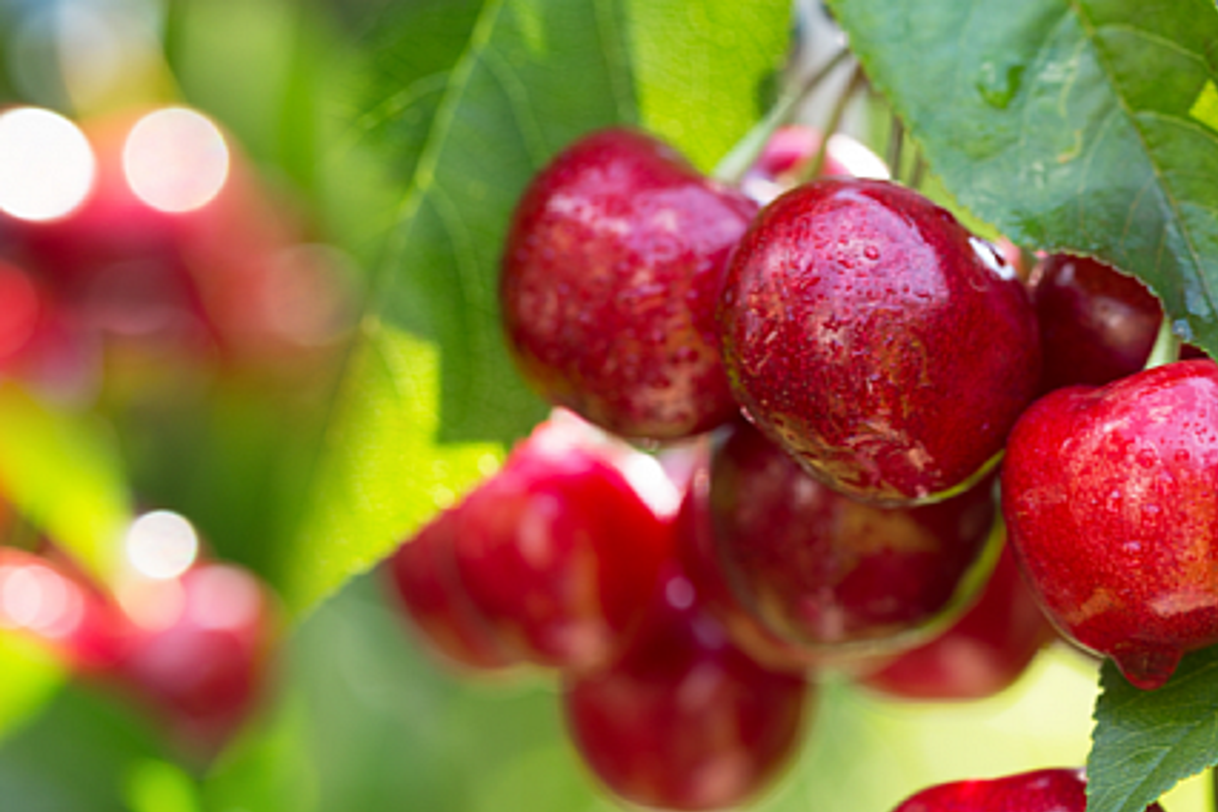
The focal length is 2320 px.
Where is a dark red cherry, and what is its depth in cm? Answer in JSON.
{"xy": [879, 338], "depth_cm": 17.3}
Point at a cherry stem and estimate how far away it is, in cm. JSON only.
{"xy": [773, 121], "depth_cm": 20.8}
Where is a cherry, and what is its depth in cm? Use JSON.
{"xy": [1153, 513], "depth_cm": 16.6}
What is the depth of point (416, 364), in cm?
21.7
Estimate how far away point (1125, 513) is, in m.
0.166
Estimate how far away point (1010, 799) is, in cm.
18.4
